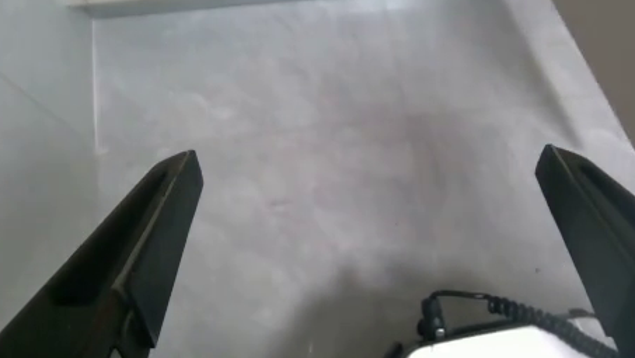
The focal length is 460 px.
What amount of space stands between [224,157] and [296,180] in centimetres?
12.7

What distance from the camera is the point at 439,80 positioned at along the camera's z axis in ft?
2.77

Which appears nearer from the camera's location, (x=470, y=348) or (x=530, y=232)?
(x=470, y=348)

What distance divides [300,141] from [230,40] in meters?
0.23

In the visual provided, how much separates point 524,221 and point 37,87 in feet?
2.54

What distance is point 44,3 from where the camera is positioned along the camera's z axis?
0.67 m

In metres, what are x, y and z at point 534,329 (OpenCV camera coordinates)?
(0.242, 0.167, 0.495)

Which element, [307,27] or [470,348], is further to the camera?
[307,27]

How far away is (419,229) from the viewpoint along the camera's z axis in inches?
30.25

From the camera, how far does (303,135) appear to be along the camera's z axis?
80.3cm

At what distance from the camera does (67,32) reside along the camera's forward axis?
0.74m

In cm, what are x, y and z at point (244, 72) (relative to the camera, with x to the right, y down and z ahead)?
(-12.9, -19.0, 83.0)

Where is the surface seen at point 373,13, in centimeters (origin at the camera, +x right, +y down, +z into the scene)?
(10.8, -31.6, 87.7)

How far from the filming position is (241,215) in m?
0.76

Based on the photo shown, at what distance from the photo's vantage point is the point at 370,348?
714mm

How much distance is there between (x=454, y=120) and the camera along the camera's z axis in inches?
32.48

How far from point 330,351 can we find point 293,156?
1.060 feet

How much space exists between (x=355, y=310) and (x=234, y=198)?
0.27 meters

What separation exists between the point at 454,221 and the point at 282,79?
1.289 feet

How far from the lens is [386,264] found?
75.0 cm
